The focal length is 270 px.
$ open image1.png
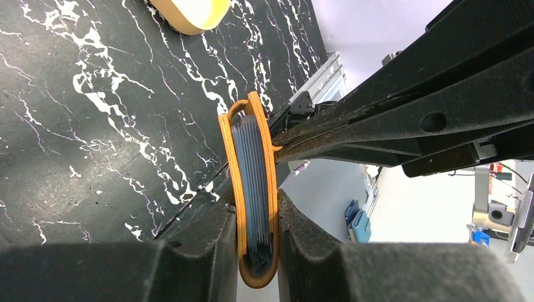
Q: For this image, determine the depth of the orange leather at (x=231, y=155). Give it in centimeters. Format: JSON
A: {"result_cm": 10.8}
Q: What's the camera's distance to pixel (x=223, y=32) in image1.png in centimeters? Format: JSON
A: {"result_cm": 44.2}
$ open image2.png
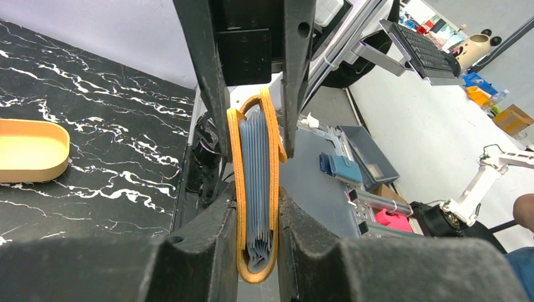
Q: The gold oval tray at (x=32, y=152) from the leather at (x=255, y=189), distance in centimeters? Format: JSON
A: {"result_cm": 52.6}
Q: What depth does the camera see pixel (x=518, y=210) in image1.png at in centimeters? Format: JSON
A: {"result_cm": 57.4}
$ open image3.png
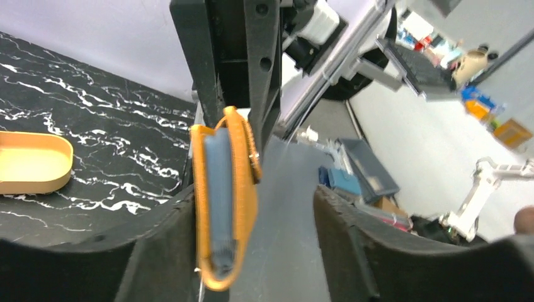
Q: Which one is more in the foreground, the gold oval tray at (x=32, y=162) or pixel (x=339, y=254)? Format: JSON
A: {"result": "pixel (x=339, y=254)"}
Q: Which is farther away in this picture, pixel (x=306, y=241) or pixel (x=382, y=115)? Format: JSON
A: {"result": "pixel (x=382, y=115)"}
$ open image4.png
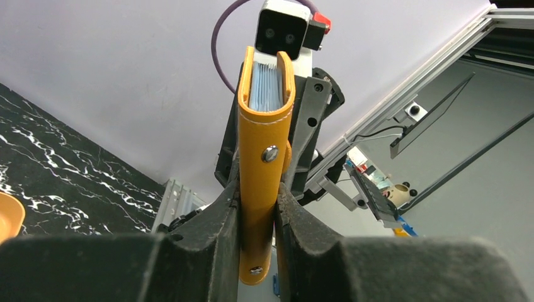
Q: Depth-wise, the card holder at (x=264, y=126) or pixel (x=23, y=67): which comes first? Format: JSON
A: {"result": "card holder at (x=264, y=126)"}
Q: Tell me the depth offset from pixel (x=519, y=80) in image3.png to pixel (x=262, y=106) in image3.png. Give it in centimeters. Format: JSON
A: {"result_cm": -199.2}
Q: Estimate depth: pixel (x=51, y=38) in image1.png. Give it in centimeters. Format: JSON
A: {"result_cm": 27.5}
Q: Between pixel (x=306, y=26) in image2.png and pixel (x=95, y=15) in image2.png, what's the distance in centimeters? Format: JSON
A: {"result_cm": 69.4}
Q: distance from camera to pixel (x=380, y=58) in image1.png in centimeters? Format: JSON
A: {"result_cm": 67.1}
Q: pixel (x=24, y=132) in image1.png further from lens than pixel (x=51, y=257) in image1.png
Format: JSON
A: {"result": true}
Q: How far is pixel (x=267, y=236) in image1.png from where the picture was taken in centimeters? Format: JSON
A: {"result_cm": 10.8}
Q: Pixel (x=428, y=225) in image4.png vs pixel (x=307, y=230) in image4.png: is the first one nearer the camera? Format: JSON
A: {"result": false}
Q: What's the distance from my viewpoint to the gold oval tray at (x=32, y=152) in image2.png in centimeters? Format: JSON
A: {"result_cm": 46.0}
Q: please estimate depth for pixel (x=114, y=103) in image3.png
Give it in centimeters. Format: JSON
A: {"result_cm": 65.6}
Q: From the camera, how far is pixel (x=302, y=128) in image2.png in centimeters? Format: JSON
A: {"result_cm": 94.1}
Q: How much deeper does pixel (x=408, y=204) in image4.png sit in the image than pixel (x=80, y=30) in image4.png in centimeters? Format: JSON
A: {"result_cm": 221.5}
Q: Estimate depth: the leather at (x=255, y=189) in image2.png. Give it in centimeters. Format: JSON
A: {"result_cm": 10.9}
